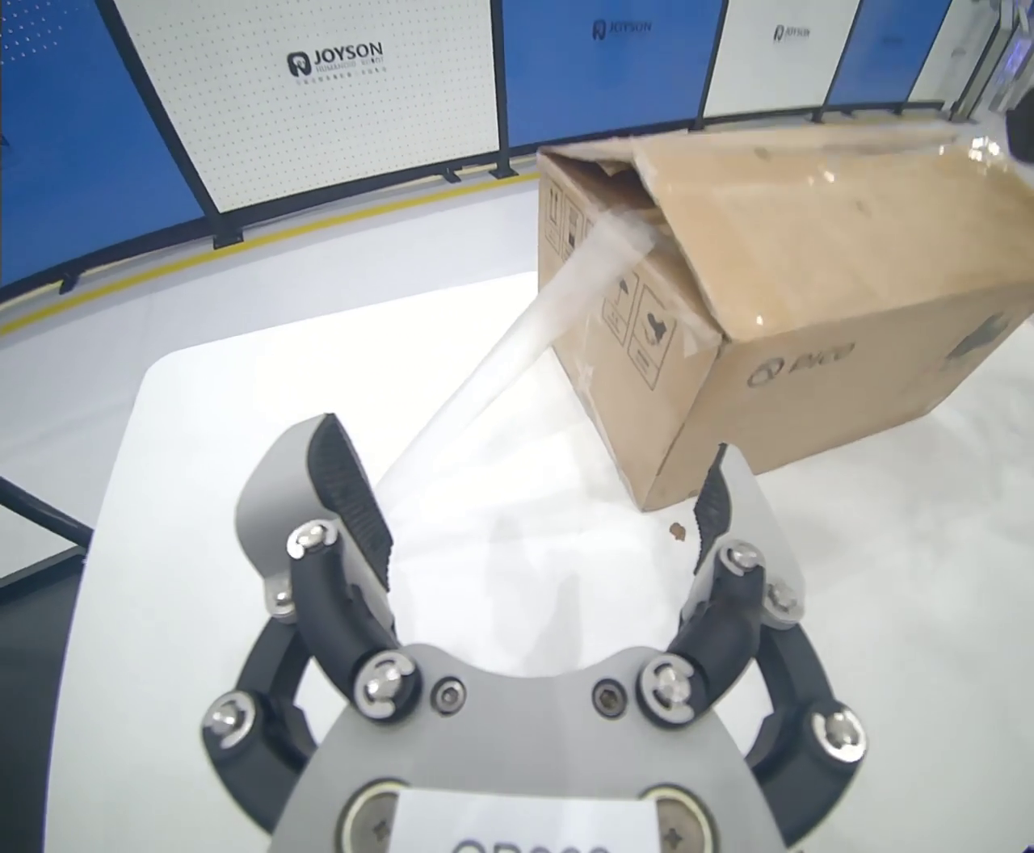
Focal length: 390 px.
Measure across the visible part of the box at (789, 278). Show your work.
Physical size ~ 22.7 cm
Edge pixels: (775, 129), (807, 454)
Apparent size = sqrt((807 - 775)**2 + (454 - 129)**2) = 327 px
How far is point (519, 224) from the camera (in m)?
1.780
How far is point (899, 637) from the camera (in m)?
0.229
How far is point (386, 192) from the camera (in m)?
2.009
